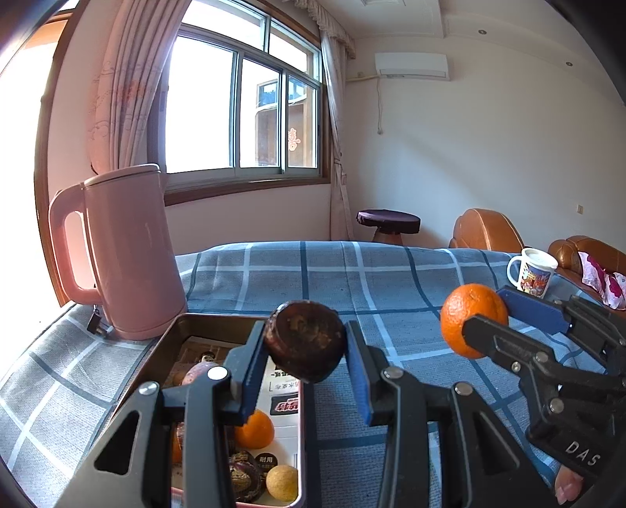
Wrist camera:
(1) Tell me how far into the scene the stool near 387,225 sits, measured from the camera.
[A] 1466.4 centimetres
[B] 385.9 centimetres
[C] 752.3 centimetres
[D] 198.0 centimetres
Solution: D
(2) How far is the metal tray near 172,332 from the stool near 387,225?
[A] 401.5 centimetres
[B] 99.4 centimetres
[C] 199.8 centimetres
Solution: C
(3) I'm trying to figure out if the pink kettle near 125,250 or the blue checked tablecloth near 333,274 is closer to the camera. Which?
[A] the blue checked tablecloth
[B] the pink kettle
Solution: B
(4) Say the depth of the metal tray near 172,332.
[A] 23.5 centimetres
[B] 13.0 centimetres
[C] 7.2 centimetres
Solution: A
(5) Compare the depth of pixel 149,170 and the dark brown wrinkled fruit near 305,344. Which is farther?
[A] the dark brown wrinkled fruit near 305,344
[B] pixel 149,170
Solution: B
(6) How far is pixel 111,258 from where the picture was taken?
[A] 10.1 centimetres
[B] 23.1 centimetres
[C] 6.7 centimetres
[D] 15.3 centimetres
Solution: B
